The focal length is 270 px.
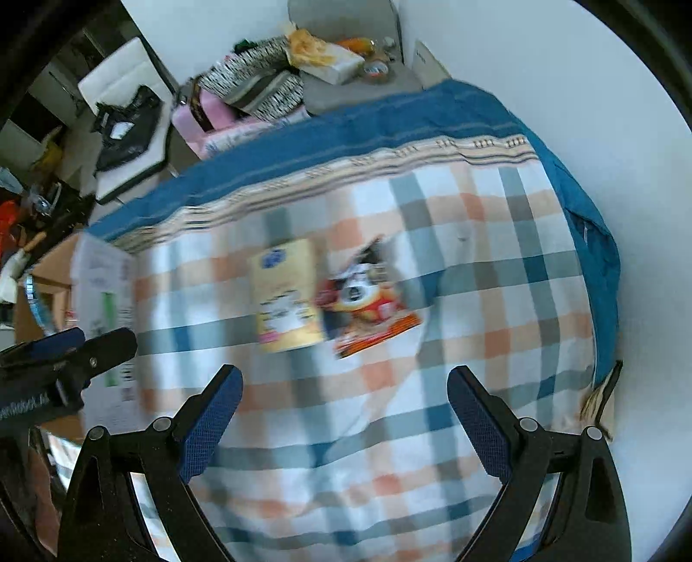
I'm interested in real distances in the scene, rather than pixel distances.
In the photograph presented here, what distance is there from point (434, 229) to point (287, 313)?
15.8 centimetres

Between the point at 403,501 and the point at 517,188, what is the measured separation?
0.390 metres

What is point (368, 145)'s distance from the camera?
0.903ft

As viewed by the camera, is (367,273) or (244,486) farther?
(244,486)

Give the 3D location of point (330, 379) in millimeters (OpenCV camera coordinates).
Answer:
(-13, 84, 250)

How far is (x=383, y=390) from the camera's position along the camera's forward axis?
0.250 m

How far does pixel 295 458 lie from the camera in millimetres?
239

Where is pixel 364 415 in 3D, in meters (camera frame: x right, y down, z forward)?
(0.020, 0.122, 0.246)

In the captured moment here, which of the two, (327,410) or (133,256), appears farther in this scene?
(133,256)

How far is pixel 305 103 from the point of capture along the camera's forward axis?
711 millimetres

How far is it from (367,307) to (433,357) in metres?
0.103

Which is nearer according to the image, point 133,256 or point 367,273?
point 367,273

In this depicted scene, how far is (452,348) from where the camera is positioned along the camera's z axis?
0.251 metres

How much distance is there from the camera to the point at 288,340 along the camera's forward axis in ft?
0.717

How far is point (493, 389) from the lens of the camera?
24.5 centimetres

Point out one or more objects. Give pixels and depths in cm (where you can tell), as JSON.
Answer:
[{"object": "snack packet", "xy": [368, 303], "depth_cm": 20.2}, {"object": "box", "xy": [104, 311]}, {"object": "tissue pack", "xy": [288, 294], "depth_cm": 22.2}]

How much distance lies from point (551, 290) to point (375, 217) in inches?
8.56

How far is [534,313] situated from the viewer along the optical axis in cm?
23.9
